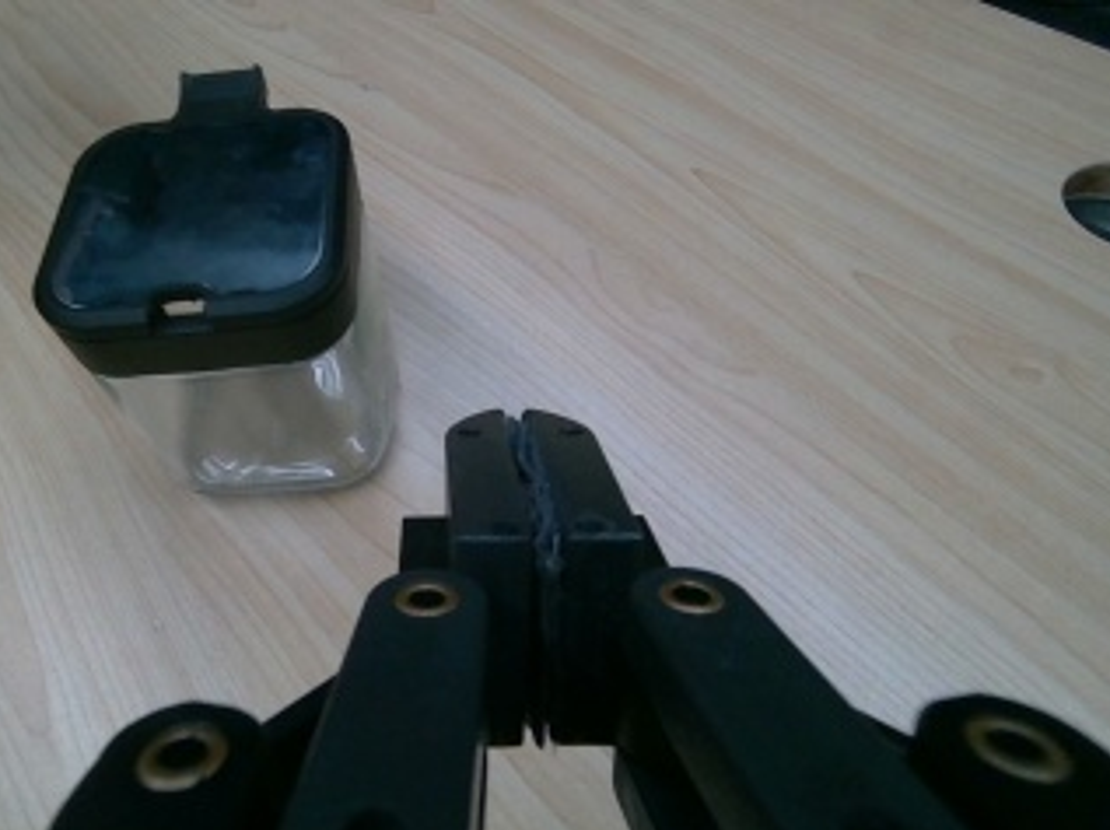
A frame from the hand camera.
- grip width for the lid at [201, 253] (inches): 2.9
- the lid at [201, 253] range from camera (inches): 7.0
